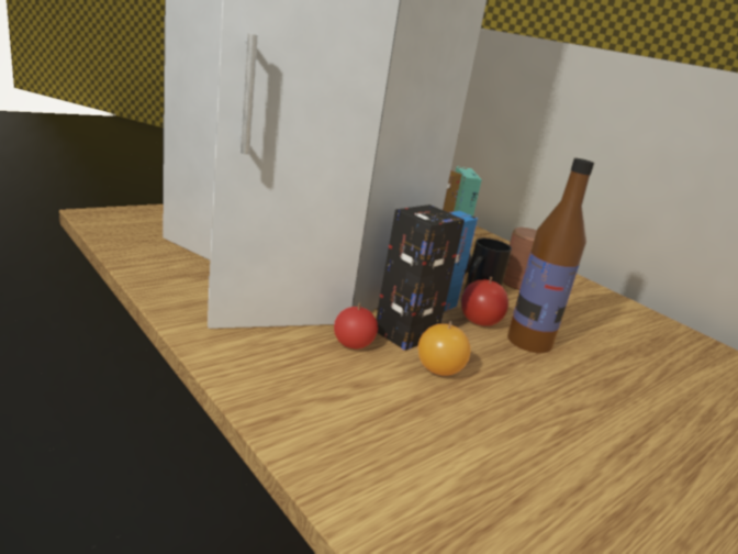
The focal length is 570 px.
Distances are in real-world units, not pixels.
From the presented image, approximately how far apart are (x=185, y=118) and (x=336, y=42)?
0.370 metres

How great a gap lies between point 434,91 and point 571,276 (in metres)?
0.346

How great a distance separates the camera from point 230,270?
78.0 cm

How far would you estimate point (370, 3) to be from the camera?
68.7 cm

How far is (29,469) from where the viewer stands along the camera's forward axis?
1380mm

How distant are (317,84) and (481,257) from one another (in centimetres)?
43.3

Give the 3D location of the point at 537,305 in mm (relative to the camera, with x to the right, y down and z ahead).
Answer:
(258, 43, 853)

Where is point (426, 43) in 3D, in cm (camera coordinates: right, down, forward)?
(8.0, -32.4, 78.7)

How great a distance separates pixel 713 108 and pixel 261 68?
0.862 meters

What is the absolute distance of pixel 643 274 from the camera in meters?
1.192

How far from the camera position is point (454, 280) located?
0.951 meters

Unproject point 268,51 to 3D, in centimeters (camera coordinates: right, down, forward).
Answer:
(-11.6, -26.3, 67.7)

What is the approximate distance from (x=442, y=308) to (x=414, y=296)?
0.076m

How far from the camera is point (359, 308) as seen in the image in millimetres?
802

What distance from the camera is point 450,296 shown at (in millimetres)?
963

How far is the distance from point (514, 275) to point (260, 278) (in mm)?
526

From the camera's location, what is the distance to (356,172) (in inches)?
30.48

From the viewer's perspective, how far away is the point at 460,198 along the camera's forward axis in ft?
3.838
